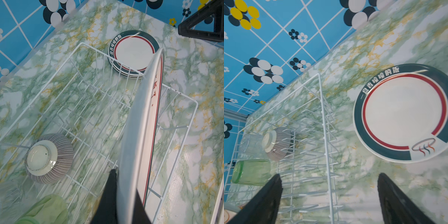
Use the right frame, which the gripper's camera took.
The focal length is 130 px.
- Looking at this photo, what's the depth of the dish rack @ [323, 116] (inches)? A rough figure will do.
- 9 in
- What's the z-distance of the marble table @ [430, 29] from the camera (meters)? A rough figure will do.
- 0.29 m
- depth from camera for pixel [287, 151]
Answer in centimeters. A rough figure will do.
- 41 cm
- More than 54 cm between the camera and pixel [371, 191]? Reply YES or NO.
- NO
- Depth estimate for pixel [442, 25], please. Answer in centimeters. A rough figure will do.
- 28 cm
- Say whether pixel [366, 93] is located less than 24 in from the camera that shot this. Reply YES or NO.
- YES
